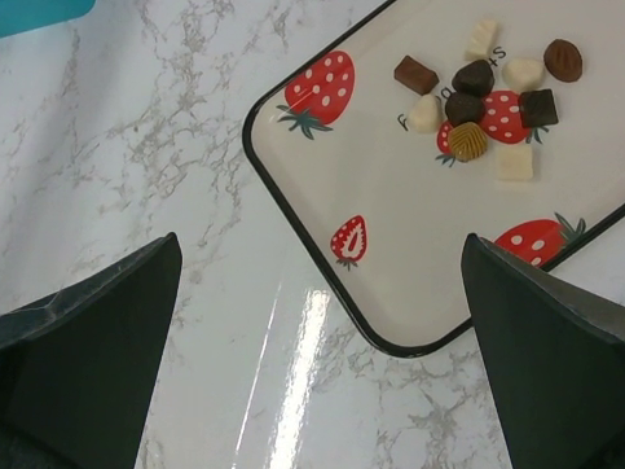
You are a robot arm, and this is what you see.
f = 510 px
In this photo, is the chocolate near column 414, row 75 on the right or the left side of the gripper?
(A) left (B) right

B

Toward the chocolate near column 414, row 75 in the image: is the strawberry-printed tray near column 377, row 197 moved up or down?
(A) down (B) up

B

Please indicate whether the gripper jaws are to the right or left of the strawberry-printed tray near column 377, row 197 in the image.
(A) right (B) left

B

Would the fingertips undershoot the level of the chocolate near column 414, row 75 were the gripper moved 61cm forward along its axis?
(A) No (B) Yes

A

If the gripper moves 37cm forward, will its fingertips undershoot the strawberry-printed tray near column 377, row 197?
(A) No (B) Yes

A

